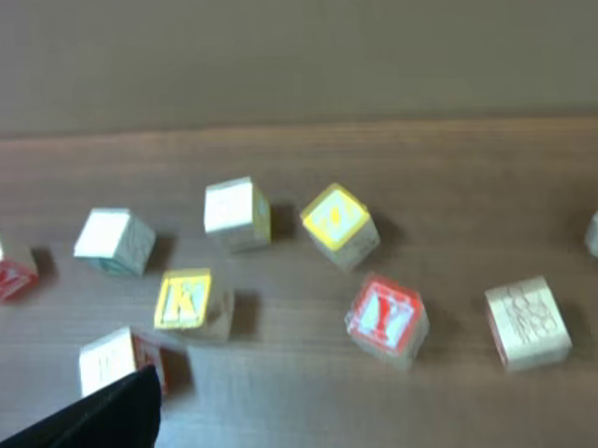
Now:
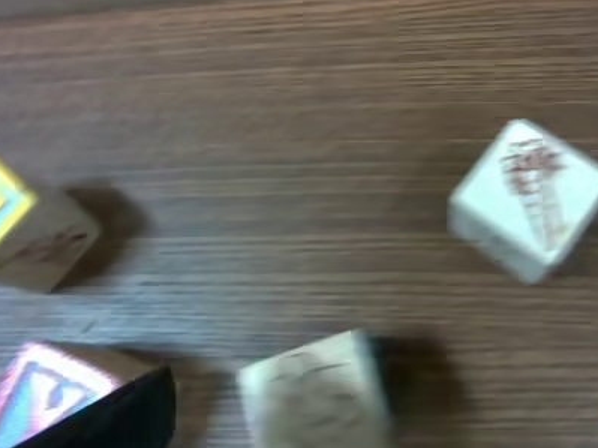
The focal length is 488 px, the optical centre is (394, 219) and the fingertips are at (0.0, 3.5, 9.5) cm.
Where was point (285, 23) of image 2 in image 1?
[482, 135]
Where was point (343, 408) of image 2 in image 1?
[544, 322]
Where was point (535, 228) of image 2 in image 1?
out of view
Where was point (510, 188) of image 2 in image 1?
out of view
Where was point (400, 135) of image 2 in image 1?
[553, 198]
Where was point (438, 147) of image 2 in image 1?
[575, 207]
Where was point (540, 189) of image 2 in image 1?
out of view
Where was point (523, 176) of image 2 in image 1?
out of view
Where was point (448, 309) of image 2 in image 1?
[588, 294]
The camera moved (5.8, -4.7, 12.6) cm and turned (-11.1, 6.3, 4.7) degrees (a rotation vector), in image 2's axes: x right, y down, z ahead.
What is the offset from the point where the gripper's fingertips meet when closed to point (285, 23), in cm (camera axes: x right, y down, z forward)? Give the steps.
Same point in image 1: (482, 135)
Lens distortion: small
With the camera's turn undone = (482, 135) rotated by (11.1, -6.3, -4.7) degrees = (419, 30)
Parallax in x = 419 − 285 = 134 px
Pixels from centre = 419 − 394 = 25 px
Depth = (focal length × move right − pixels from centre × move ahead) ÷ parallax = (488 × 5.8 − 25 × 12.6) ÷ 134 = (2830.4 − 315) ÷ 134 = 2515.4 ÷ 134 = 18.8 cm
Right of the camera = (x − centre x) × depth ÷ focal length = (285 − 394) × 18.8 ÷ 488 = -4.2 cm
Down from the camera = (y − centre y) × depth ÷ focal length = (23 − 219) × 18.8 ÷ 488 = -7.6 cm
From the fingertips = (right, down, depth) − fingertips = (-4.2, -7.6, 18.8) − (0.0, 3.5, 9.5) = (-4.2, -11.1, 9.3) cm
Is that point where the fingertips would close? no
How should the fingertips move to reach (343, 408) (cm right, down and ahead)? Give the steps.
Same point in image 1: (544, 322)
Lens distortion: small
With the camera's turn undone = (544, 322) rotated by (11.1, -6.3, -4.7) degrees = (488, 215)
Parallax in y = 215 − 408 = -193 px
Pixels from centre = 215 − 219 = -4 px
Depth = (focal length × move down − pixels from centre × move ahead) ÷ parallax = (488 × (-4.7) − (-4) × 12.6) ÷ (-193) = (-2293.6 − (-50.4)) ÷ (-193) = -2243.2 ÷ (-193) = 11.6 cm
Right of the camera = (x − centre x) × depth ÷ focal length = (343 − 394) × 11.6 ÷ 488 = -1.2 cm
Down from the camera = (y − centre y) × depth ÷ focal length = (408 − 219) × 11.6 ÷ 488 = 4.5 cm
From the fingertips = (right, down, depth) − fingertips = (-1.2, 4.5, 11.6) − (0.0, 3.5, 9.5) = (-1.2, 1.0, 2.1) cm
Is that point where the fingertips would close? no
